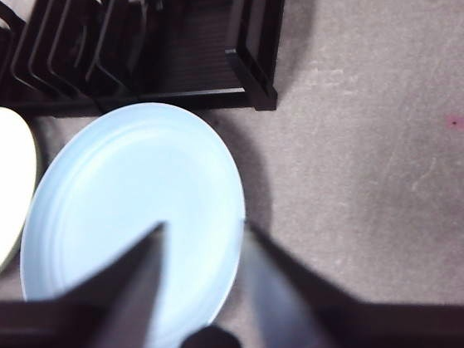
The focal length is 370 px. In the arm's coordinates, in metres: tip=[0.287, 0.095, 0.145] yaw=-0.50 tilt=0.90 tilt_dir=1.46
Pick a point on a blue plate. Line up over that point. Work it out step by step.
Blue plate: at (133, 200)
Going straight down, the gripper lands at: (298, 290)
Gap right in the image ≈ -0.132 m
Gap up in the image ≈ 0.076 m
Image right, in the arm's axes = (cos(yaw), sin(yaw)) = (cos(-0.50), sin(-0.50)) = (0.878, -0.479)
Image up, in the arm's axes = (-sin(yaw), cos(yaw)) = (0.479, 0.878)
Move = gap right × image right + gap up × image up = -0.132 × (0.878, -0.479) + 0.076 × (0.479, 0.878) = (-0.079, 0.130) m
Goal = tip + move = (0.287, 0.095) + (-0.079, 0.130) = (0.208, 0.225) m
Length of the move = √((-0.079)² + 0.130²) = 0.152 m
Lined up already (within 0.02 m)? 0.152 ≥ 0.02, so no
